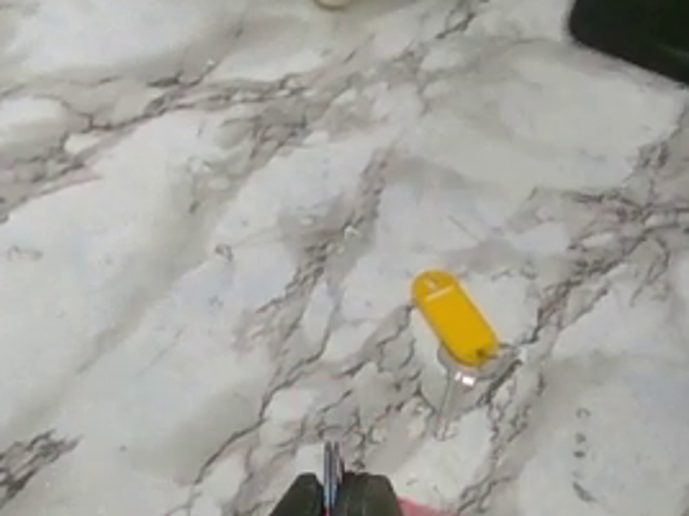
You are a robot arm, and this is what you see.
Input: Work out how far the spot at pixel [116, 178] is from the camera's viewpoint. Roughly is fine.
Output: about 43 cm
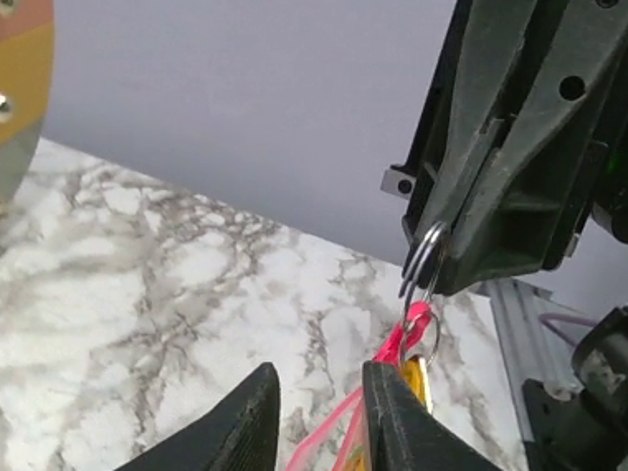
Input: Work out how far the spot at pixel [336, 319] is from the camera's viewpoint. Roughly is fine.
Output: about 63 cm
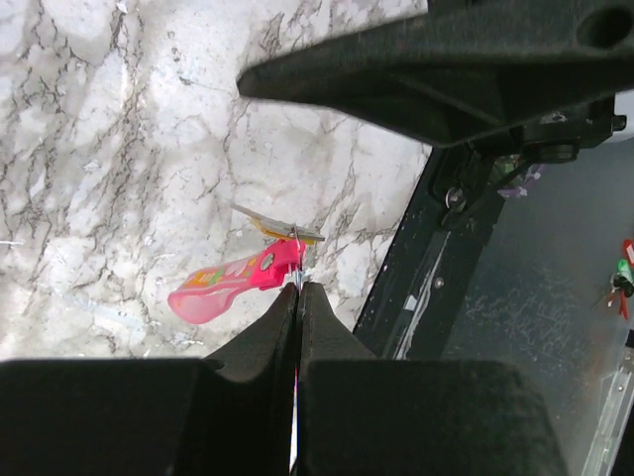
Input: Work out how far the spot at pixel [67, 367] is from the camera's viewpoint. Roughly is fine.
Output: about 3 cm
